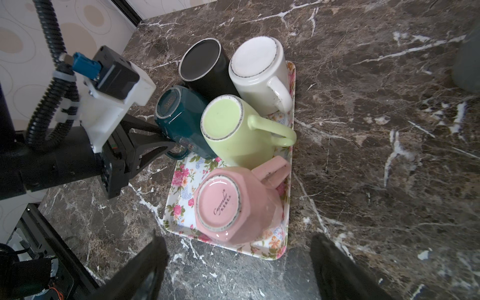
(1) From the tips of the fingers, how far is it to the tray at <181, 186>?
Solution: 0.25 m.
(2) Sideways, where's the pink mug at <218, 202> compared to the fingertips?
Solution: 0.02 m left.
(3) Please estimate how far the black mug at <200, 60> lies ahead of the gripper tips along its pointing axis.
Solution: 0.23 m.
(4) How much do the fingers need to go left or right to get in line with the white mug at <254, 60>?
Solution: 0.02 m right.
(5) I need the distance between the fingertips and the teal mug at <178, 114>.
Solution: 0.18 m.
(6) How far must the arm move sideways so the gripper is aligned with the green mug at <223, 122>?
Solution: 0.02 m left.
